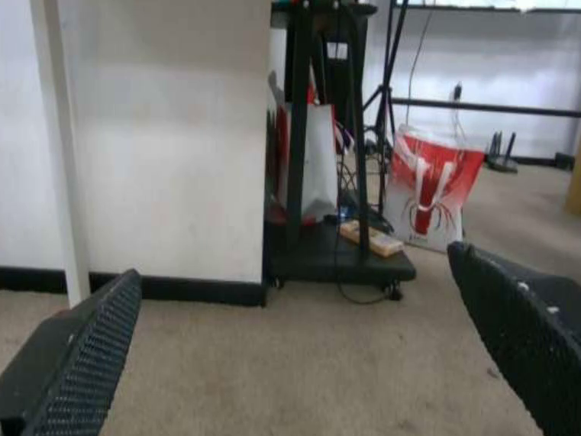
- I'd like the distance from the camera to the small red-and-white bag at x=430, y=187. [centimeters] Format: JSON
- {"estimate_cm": 132.9}
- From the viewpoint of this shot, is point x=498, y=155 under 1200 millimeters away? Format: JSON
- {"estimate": false}
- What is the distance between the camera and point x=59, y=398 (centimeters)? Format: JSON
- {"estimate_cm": 6.9}
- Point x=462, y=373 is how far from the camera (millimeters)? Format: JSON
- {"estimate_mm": 814}
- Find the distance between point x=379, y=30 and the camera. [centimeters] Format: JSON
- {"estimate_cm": 272.2}
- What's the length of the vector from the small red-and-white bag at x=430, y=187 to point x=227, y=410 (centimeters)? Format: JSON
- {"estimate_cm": 95.6}
